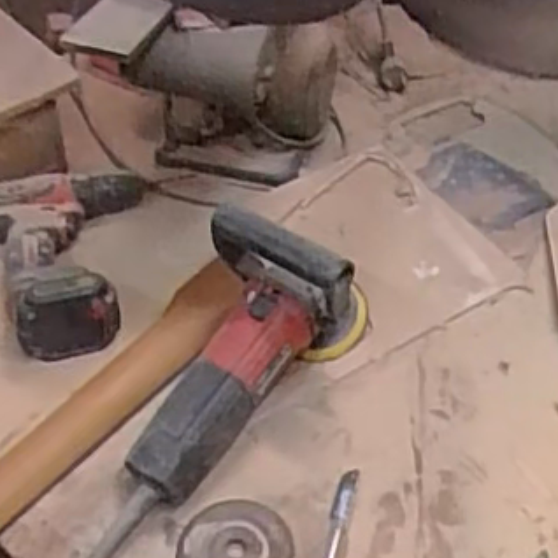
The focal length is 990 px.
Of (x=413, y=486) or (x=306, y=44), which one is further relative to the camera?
(x=306, y=44)

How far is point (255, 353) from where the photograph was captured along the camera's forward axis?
0.806 meters

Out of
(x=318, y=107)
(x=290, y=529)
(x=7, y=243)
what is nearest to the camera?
(x=290, y=529)

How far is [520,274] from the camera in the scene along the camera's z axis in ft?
3.187

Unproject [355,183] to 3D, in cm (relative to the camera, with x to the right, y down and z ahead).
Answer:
(8.3, -10.4, 106.8)

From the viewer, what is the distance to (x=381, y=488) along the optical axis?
81.4 centimetres

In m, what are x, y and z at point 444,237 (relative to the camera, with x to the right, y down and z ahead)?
(0.170, -0.043, 1.009)

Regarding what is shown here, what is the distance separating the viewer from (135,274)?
38.21 inches

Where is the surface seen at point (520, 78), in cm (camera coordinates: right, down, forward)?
(29.3, -24.4, 118.0)

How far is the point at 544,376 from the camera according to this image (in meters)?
0.886

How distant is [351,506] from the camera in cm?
80.5

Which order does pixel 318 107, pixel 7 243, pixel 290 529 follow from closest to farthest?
pixel 290 529 → pixel 7 243 → pixel 318 107

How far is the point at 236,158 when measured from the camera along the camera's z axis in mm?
1060

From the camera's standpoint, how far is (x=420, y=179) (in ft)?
3.526

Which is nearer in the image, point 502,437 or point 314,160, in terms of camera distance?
point 502,437

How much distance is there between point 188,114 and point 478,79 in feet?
1.217

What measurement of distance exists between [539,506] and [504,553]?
0.176 ft

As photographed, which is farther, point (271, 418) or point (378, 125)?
point (378, 125)

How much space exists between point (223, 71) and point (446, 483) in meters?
0.389

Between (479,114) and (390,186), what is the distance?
0.168 meters

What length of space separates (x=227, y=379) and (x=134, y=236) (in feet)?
0.834

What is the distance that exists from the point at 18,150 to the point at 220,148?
20.6cm

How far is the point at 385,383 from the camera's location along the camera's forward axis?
35.10 inches
